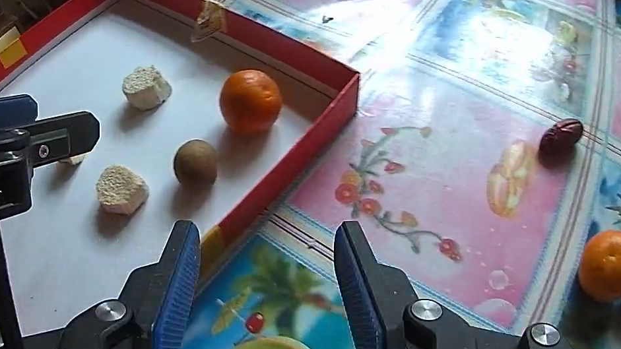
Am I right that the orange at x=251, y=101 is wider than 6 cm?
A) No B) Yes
A

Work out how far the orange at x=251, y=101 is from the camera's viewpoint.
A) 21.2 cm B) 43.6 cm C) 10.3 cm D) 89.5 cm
A

